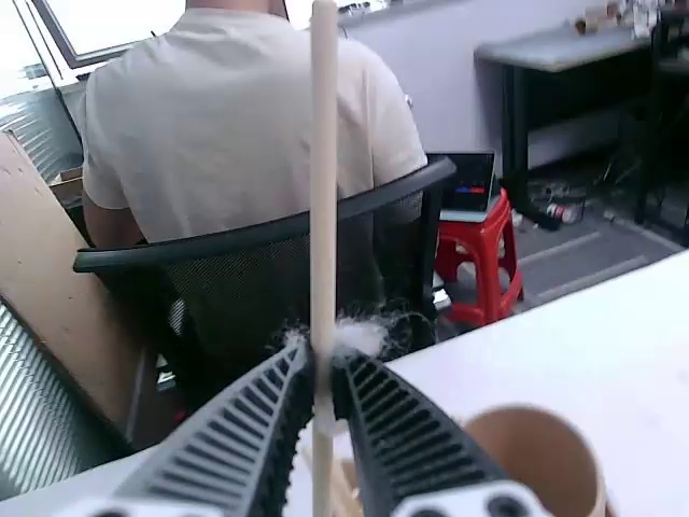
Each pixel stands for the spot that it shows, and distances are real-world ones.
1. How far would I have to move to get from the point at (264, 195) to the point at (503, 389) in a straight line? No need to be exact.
approx. 37 cm
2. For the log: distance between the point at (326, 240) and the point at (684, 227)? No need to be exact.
approx. 194 cm
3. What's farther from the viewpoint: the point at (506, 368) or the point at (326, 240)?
the point at (506, 368)
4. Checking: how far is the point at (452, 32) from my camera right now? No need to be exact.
approx. 185 cm
